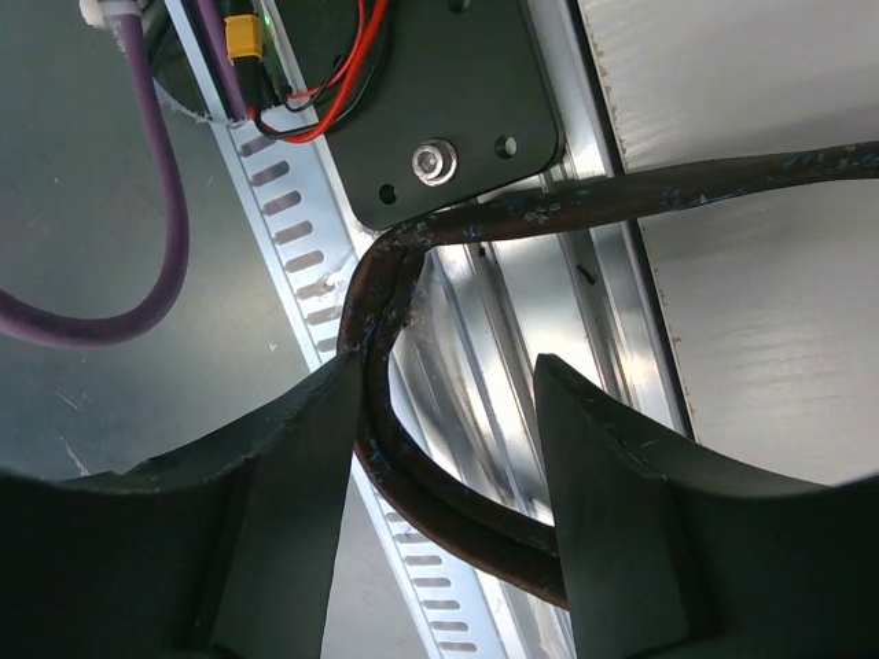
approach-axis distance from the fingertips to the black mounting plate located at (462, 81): 77 mm.
